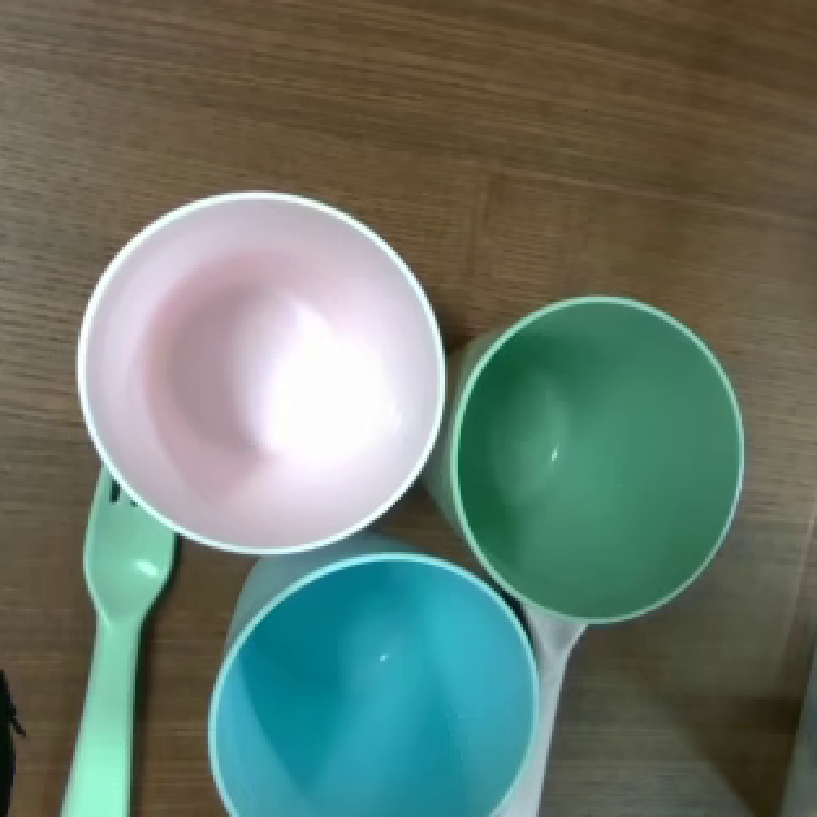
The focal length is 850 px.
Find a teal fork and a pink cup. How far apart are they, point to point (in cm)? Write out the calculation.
Teal fork: at (128, 539), depth ≈ 24.7 cm
Pink cup: at (261, 355), depth ≈ 25.6 cm
Difference in the image plane ≈ 6.6 cm
Depth difference = 25.6 - 24.7 = 0.9 cm
Distance = √(difference in the image plane² + depth difference²) = √(6.6² + 0.9²) = 6.7 cm
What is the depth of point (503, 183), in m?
0.27
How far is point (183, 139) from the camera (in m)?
0.25
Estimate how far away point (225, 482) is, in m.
0.23
